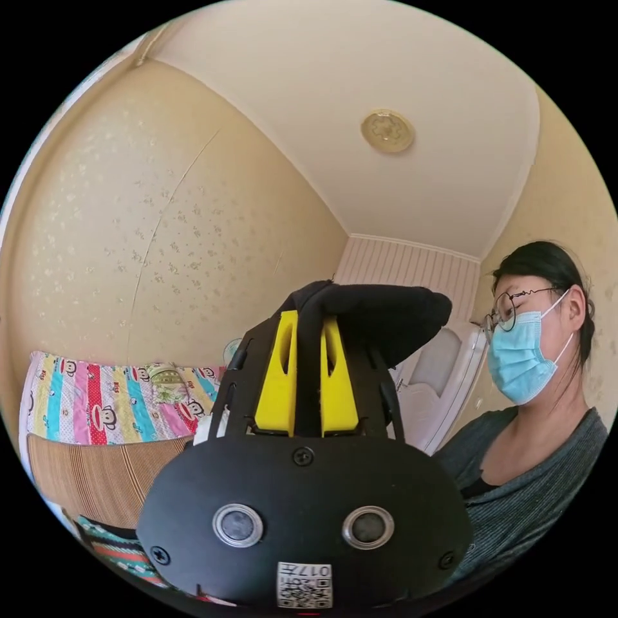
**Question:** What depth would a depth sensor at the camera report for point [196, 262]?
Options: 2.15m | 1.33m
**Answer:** 1.33m

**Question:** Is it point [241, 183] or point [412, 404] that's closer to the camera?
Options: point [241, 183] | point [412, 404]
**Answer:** point [241, 183]

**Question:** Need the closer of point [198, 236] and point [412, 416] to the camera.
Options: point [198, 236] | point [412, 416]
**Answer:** point [198, 236]

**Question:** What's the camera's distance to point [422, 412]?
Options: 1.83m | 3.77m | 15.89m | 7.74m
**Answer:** 1.83m

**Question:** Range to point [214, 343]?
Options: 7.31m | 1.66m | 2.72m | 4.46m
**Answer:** 1.66m

